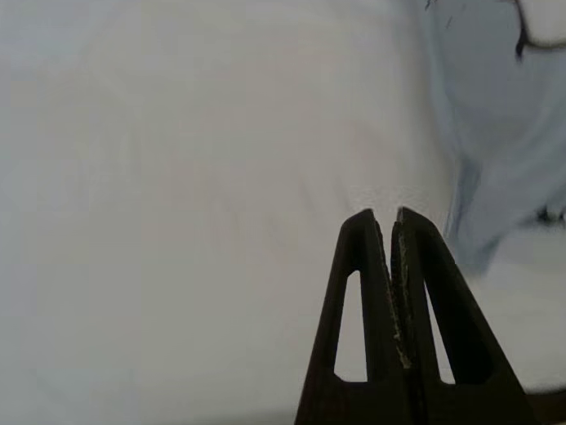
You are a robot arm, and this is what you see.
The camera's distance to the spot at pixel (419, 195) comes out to 40.5 cm.
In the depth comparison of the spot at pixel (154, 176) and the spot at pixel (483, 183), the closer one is the spot at pixel (483, 183).
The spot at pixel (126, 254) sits 42.1 cm from the camera.
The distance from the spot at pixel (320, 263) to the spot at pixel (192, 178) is 12.5 cm.
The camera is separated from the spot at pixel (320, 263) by 39.9 cm.
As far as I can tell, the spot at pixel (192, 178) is 43.5 cm from the camera.
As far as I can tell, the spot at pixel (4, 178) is 45.8 cm from the camera.
